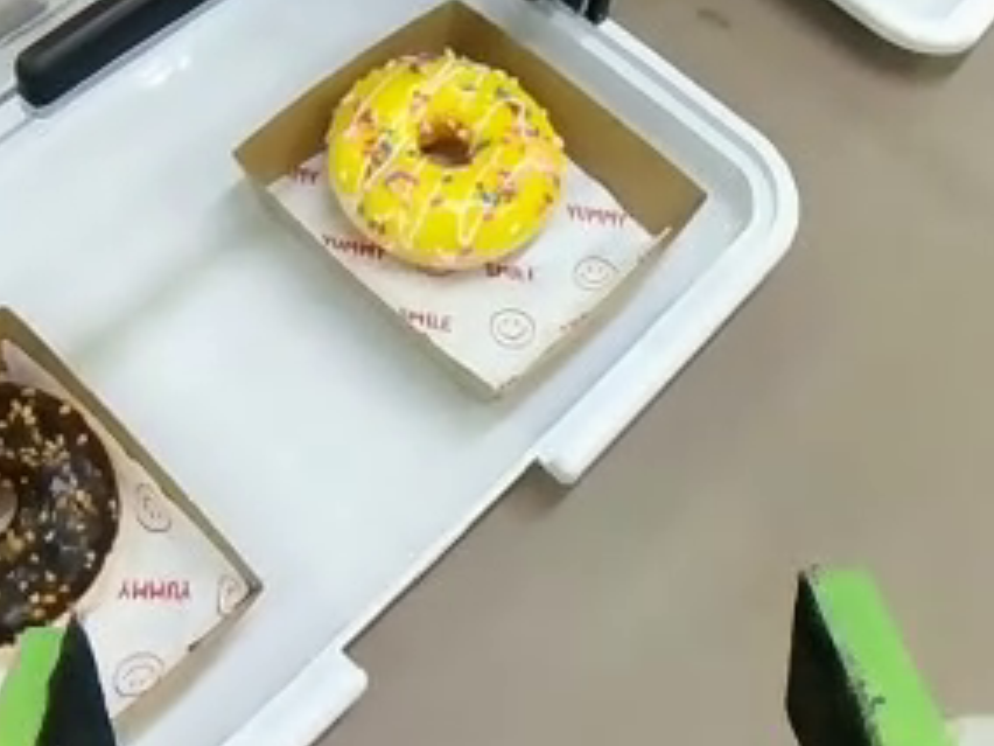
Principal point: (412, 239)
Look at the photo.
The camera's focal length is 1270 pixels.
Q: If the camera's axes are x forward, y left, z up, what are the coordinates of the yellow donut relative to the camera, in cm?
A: (50.5, -1.6, 2.9)
